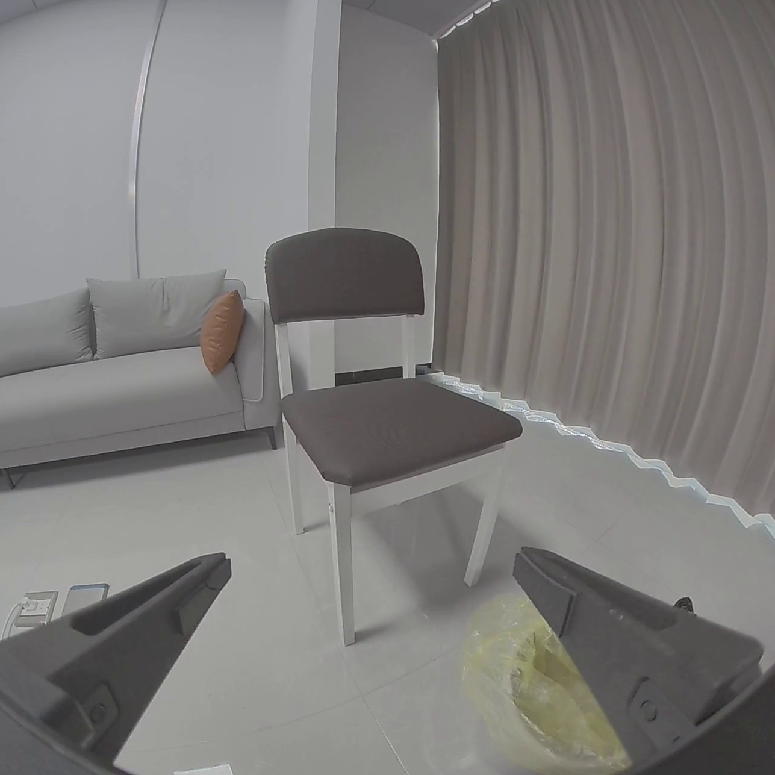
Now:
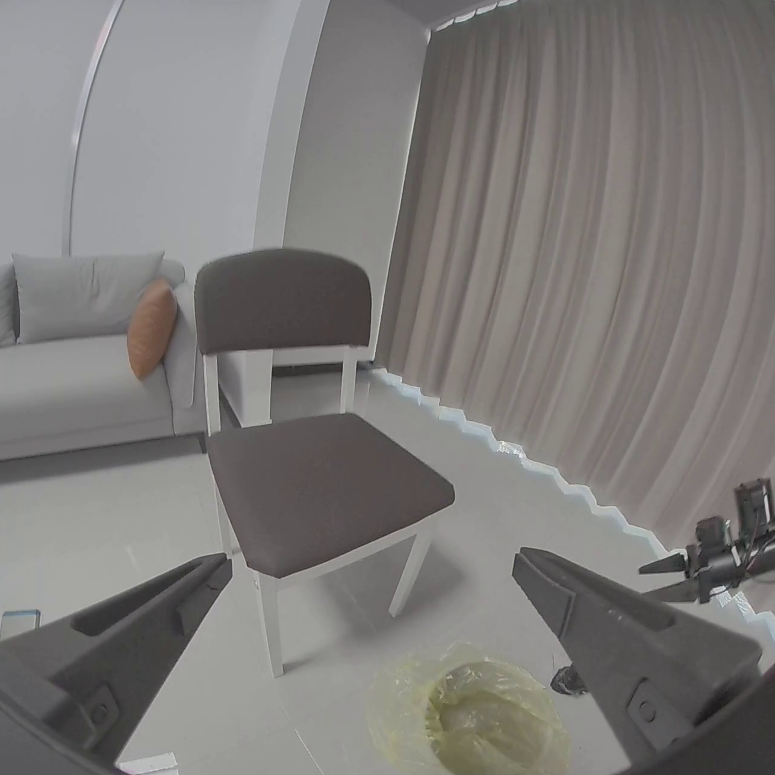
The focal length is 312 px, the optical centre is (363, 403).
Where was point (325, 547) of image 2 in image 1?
[397, 459]
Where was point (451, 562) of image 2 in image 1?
[526, 534]
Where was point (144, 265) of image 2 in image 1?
[209, 282]
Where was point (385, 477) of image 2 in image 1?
[451, 414]
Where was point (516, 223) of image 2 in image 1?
[552, 205]
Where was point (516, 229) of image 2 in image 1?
[552, 210]
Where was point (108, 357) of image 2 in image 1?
[181, 361]
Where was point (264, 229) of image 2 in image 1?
hidden
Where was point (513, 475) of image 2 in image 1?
[584, 456]
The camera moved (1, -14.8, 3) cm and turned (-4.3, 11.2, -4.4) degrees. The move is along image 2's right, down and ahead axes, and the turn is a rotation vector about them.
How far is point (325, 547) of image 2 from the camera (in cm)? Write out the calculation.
In image 1: (397, 459)
Lens distortion: too large to triangulate
Estimated depth ≈ 39.3 cm
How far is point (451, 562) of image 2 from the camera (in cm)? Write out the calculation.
In image 1: (526, 534)
Lens distortion: too large to triangulate
Estimated depth ≈ 91.1 cm
